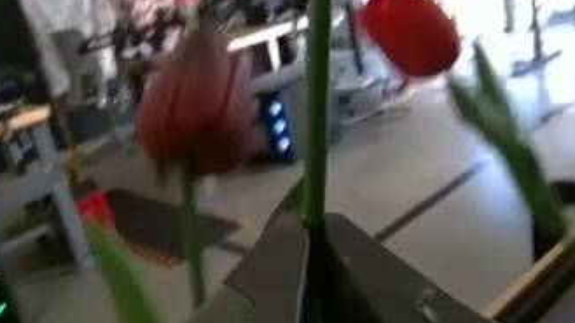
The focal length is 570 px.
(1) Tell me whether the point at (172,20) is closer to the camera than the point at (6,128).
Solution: No.
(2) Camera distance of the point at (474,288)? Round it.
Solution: It's about 2.0 metres away.
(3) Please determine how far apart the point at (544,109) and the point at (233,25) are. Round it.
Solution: 2.1 metres
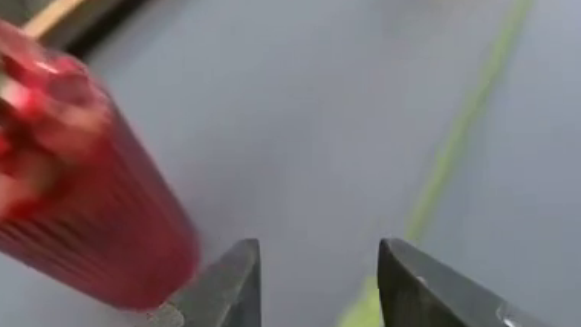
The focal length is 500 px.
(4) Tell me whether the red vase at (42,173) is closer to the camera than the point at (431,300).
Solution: No.
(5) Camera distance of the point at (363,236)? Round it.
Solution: It's about 0.2 metres away.
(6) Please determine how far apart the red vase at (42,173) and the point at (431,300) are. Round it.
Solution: 0.1 metres
